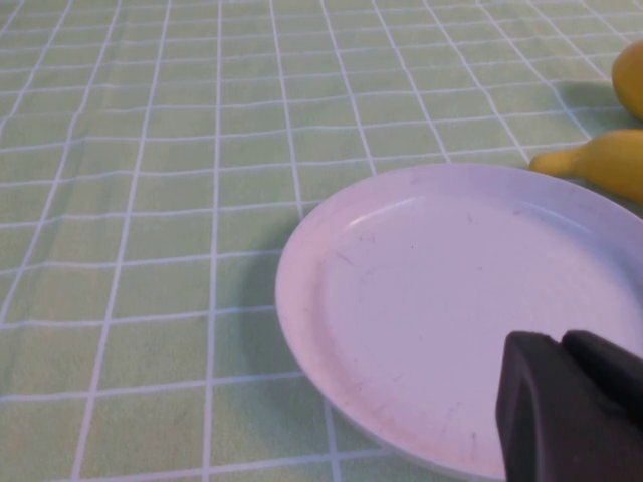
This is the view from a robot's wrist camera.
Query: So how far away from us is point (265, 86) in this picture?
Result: 45.2 cm
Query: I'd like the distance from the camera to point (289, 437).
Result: 23.4 cm
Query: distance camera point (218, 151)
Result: 38.8 cm
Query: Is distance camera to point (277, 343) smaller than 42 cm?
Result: Yep
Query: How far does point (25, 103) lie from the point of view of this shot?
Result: 44.0 cm
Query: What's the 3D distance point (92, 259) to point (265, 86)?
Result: 20.2 cm
